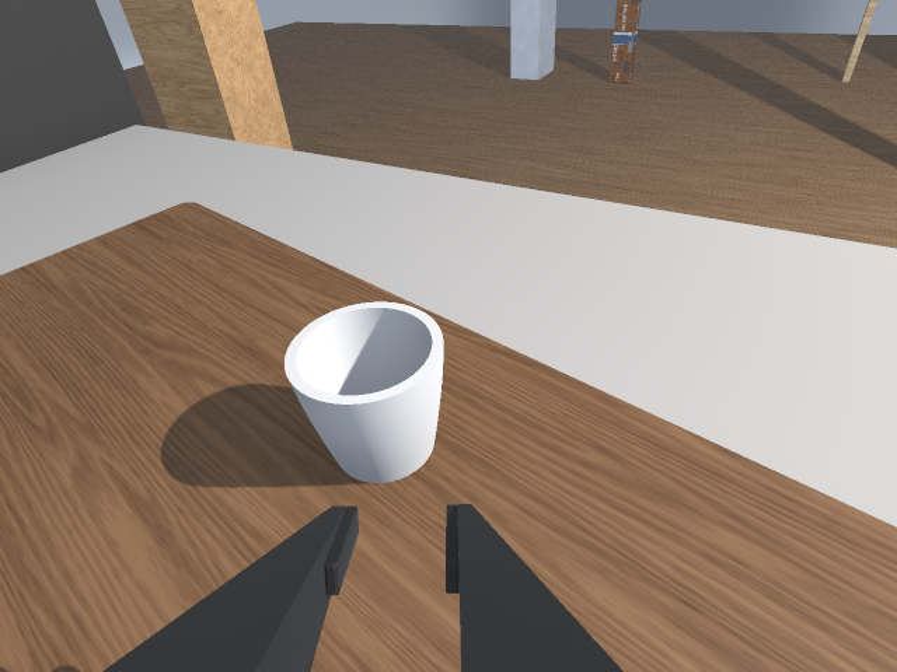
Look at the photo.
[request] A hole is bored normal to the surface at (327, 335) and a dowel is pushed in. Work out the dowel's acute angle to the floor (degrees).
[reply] 5
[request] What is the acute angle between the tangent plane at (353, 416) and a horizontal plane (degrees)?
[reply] 84
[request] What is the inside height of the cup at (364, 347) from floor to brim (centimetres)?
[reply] 5
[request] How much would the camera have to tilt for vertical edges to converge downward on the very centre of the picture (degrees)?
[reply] 52
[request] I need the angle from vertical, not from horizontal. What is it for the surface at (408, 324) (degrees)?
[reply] 5
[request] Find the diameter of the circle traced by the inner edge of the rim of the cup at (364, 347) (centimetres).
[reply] 5
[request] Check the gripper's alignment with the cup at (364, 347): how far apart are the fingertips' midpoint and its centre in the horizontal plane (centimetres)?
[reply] 11
